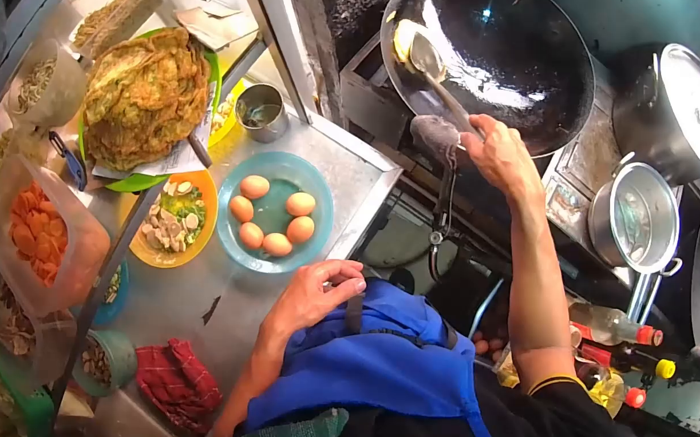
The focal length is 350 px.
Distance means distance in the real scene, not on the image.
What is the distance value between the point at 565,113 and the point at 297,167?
22.73 inches

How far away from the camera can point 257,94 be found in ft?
2.006

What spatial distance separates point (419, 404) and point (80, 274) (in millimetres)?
400

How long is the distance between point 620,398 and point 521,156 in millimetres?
498

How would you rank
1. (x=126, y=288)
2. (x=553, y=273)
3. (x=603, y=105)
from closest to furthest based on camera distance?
(x=553, y=273) → (x=126, y=288) → (x=603, y=105)

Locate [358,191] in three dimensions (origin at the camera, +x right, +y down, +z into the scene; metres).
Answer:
(0.016, -0.051, 0.657)

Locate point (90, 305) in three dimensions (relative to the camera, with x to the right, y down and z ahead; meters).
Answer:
(-0.345, 0.121, 0.365)

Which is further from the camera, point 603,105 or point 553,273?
point 603,105

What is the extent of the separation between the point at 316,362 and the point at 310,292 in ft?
0.322

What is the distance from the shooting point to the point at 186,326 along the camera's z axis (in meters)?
0.642

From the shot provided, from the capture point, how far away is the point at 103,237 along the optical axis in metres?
0.348

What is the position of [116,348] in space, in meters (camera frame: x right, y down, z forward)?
(-0.480, 0.274, 0.573)

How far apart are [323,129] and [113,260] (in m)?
0.455

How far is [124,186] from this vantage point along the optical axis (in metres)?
0.349

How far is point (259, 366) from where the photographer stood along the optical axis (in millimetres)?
412

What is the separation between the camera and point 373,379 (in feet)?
1.020

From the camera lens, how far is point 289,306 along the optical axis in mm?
442

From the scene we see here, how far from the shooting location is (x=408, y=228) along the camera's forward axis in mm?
1389

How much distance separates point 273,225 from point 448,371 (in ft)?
1.393

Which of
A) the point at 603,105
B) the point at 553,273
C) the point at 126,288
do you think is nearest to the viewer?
the point at 553,273

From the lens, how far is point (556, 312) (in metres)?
0.343
